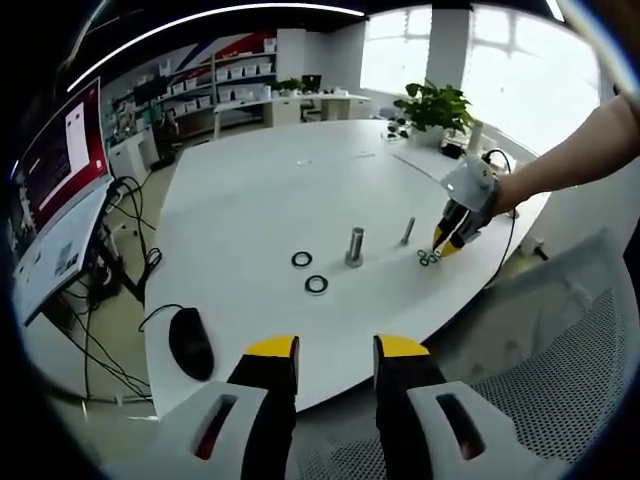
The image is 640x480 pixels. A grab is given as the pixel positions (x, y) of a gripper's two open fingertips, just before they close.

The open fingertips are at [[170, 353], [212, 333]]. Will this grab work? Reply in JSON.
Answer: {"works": true}

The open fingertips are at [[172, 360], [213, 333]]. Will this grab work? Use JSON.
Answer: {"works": true}

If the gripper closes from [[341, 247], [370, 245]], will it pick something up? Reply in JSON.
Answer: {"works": true}

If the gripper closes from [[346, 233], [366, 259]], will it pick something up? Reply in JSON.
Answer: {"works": true}

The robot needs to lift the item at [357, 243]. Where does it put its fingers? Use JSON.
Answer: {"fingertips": [[344, 242], [367, 247]]}

